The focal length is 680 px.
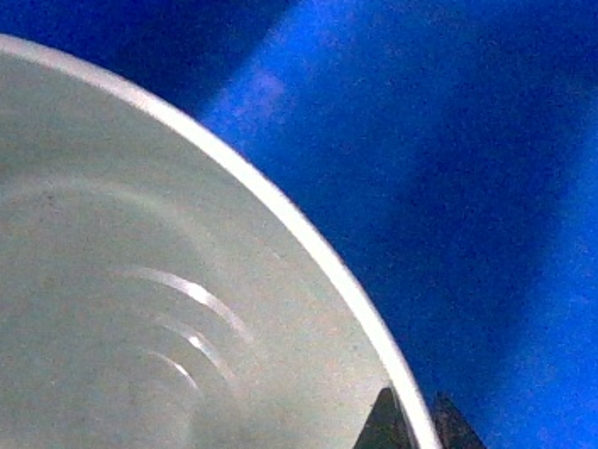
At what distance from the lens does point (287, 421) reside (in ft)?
0.348

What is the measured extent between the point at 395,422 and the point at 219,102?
274mm

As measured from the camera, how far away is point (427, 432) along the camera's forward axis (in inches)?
2.99

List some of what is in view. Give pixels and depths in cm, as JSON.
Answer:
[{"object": "green bowl", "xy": [51, 382], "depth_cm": 12.1}]

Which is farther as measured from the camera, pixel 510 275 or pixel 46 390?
pixel 510 275

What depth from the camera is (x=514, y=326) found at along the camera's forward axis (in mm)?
286

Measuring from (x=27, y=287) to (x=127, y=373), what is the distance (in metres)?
0.023

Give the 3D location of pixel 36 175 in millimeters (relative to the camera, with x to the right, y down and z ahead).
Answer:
(-41, -8, 109)

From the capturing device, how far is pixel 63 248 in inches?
4.67

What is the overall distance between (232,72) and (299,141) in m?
0.053

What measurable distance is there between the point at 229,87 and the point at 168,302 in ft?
0.806

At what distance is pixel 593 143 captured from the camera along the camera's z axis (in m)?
0.341

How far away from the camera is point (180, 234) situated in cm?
10.8

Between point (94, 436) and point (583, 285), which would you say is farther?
point (583, 285)

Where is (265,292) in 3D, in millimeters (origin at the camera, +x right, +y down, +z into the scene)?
(-5, 10, 103)

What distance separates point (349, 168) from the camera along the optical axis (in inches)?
12.87

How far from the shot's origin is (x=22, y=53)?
0.073 metres
